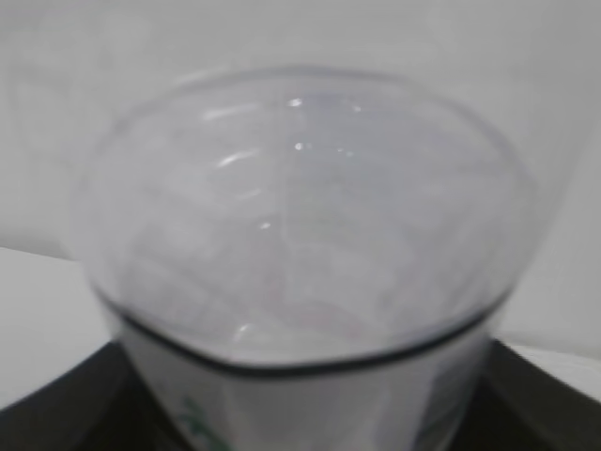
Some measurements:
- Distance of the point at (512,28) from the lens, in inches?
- The range from the camera to the point at (512,28) is 11.6 in.
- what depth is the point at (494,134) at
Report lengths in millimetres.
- The point at (494,134) appears at a camera distance of 336 mm.
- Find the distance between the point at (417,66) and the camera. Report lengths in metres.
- The z-distance from the camera to the point at (417,66) is 0.315 m.
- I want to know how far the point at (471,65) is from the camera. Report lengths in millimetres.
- The camera sees the point at (471,65) at a depth of 308 mm.
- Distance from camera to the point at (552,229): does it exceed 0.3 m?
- yes
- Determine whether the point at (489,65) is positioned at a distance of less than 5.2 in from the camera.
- no
